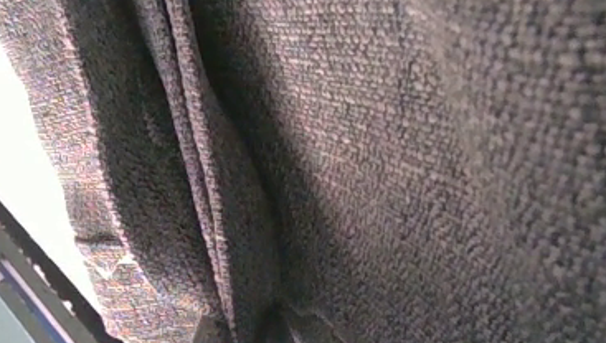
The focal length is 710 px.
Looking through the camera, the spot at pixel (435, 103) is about 3.1 inches away.
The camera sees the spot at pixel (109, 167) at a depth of 5.1 inches.
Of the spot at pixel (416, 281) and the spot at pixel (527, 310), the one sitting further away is the spot at pixel (416, 281).
